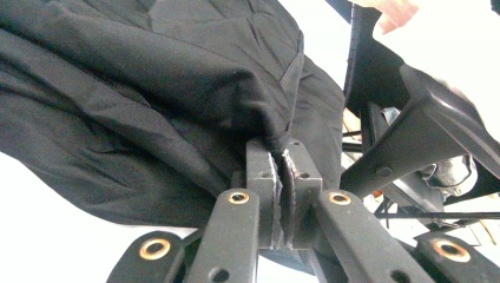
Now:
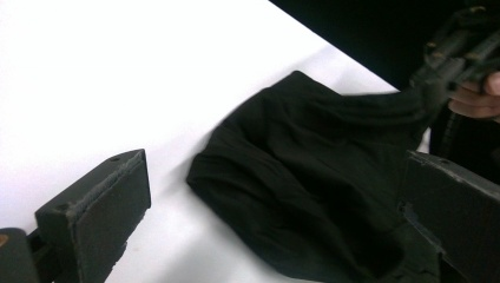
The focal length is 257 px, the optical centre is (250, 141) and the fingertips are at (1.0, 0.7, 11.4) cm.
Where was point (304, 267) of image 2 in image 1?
[141, 207]
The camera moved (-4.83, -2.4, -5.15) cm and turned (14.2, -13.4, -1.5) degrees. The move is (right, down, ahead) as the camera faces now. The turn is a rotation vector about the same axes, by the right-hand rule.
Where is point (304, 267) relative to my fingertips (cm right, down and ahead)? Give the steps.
In image 1: (141, 207)
Lens distortion: small
With the camera's turn undone = (141, 207) rotated by (-14.2, 13.4, 1.5) degrees = (197, 271)
Shift in x = 197 − 304 = -107 px
Pixels from centre = 197 − 250 = -53 px
Depth = (focal length × move right − pixels from centre × move ahead) / shift = (257 × (-4.83) − (-53) × (-5.15)) / (-107) = (-1241.31 − 272.95) / (-107) = -1514.26 / (-107) = 14.2 cm
Right of the camera = (x − centre x) × depth / focal length = (304 − 250) × 14.2 / 257 = 3.0 cm
Down from the camera = (y − centre y) × depth / focal length = (267 − 141) × 14.2 / 257 = 7.0 cm
From the fingertips = (right, down, depth) − fingertips = (3.0, 7.0, 14.2) − (1.0, 0.7, 11.4) = (2.0, 6.3, 2.8) cm
Would the fingertips close on that exact spot? no
